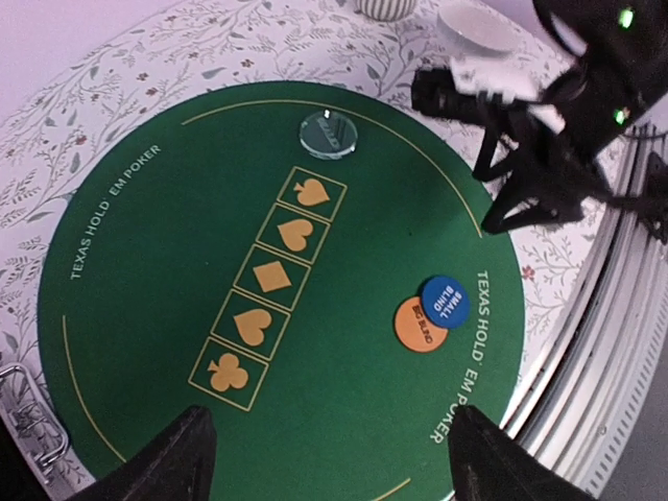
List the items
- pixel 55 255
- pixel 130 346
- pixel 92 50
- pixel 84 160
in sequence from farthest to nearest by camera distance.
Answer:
pixel 92 50, pixel 84 160, pixel 55 255, pixel 130 346

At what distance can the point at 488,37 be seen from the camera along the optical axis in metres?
0.387

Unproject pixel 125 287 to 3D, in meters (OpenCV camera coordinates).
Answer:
(-0.185, 0.037, 0.284)

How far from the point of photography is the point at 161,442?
69 mm

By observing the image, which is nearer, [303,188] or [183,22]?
[303,188]

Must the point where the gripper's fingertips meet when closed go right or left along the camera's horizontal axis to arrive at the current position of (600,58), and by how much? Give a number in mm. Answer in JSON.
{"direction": "right", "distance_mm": 131}

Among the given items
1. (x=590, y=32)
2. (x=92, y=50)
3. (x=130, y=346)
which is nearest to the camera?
(x=590, y=32)

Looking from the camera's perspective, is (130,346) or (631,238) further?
(631,238)

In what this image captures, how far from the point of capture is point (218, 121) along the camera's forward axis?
36.1 cm

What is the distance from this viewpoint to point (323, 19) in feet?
1.502

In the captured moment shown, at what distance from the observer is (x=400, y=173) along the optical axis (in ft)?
1.167

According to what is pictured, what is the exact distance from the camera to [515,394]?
0.918 ft

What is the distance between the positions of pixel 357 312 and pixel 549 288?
8.24 inches

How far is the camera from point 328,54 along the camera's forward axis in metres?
0.424

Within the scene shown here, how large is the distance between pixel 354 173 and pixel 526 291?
0.696 feet

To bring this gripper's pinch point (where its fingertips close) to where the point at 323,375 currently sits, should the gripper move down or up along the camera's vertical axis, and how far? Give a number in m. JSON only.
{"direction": "down", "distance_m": 0.052}

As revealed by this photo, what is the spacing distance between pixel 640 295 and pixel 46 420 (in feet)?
2.196

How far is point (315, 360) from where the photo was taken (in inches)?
10.96

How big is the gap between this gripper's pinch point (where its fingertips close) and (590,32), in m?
0.182

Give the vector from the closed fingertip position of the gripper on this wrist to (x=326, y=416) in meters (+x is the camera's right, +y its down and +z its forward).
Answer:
(-0.004, 0.084, 0.168)

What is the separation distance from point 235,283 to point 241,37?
0.352 metres

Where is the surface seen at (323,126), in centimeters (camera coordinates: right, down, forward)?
(-0.8, -12.6, 36.0)

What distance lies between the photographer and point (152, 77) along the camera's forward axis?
38.6 cm

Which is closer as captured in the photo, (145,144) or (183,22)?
(145,144)

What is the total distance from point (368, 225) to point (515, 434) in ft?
0.801

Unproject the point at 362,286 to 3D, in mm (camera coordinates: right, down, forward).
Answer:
(28, 35, 306)

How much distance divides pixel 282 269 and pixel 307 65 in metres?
0.272
